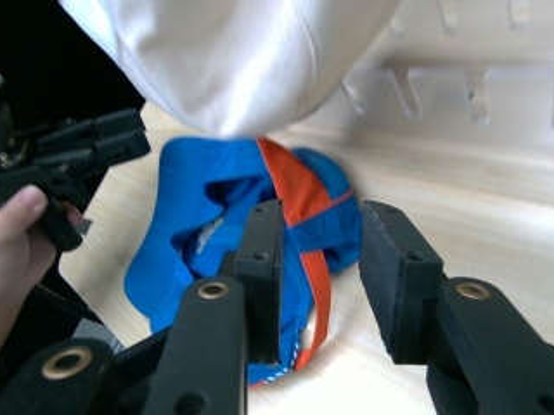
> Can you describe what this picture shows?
Black gripper jaws are over a blue fabric item with orange trim on a pale wooden surface, with a white object above it and a hand near a black device on the left.
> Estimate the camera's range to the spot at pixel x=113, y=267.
About 41.7 centimeters
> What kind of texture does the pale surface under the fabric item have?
Light wood grain
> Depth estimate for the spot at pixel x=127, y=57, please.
About 15.6 centimeters
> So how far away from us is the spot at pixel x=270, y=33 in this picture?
About 13.9 centimeters
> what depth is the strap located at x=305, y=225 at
About 23.0 centimeters
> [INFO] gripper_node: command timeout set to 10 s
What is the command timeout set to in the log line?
10 s
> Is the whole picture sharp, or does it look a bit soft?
It looks a bit soft and grainy rather than crisp.
